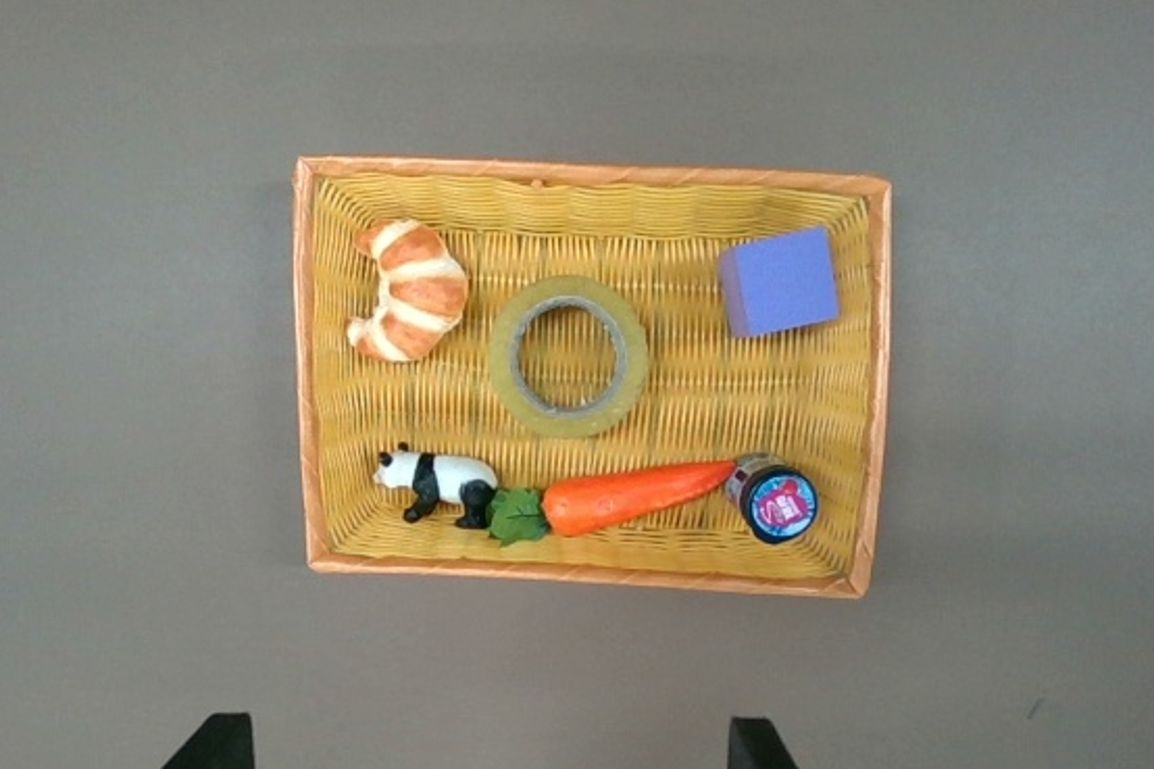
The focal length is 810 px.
Input: I'd like to know the width of the basket.
Output: Maybe 28.0 cm.
Input: How broad is the small bottle?
Output: Roughly 4.6 cm.
Input: Find the depth of the small bottle.
Output: Around 52.3 cm.
